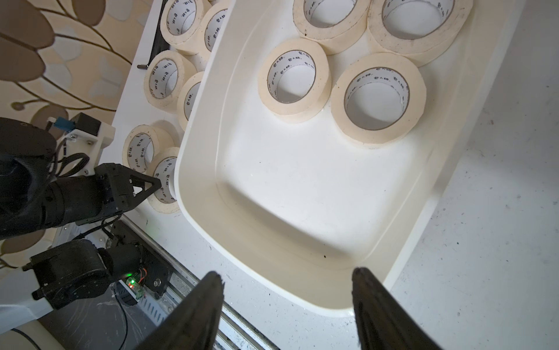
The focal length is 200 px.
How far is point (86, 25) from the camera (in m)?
0.46
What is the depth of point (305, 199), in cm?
31.8
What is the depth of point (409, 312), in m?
0.26
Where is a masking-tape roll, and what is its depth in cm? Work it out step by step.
Pixel: (387, 68)
Edge pixels: (359, 59), (398, 139)
Span in pixels = sqrt((398 - 359)^2 + (139 - 59)^2) = 89 px
Physical span: about 11.6 cm
Distance = focal length * physical span / span in pixels = 200 * 11.6 / 89 = 26.1 cm
